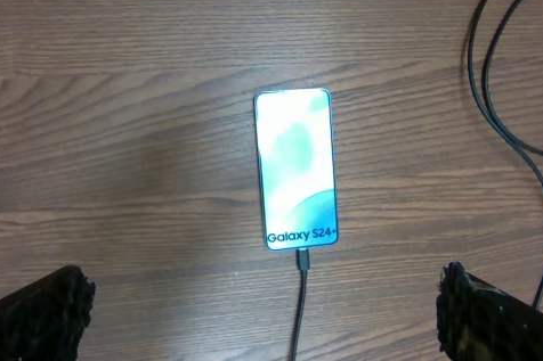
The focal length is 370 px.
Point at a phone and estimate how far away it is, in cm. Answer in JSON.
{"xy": [294, 134], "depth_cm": 36.7}
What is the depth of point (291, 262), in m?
0.38
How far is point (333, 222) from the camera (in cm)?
37.6
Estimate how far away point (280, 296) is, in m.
0.38
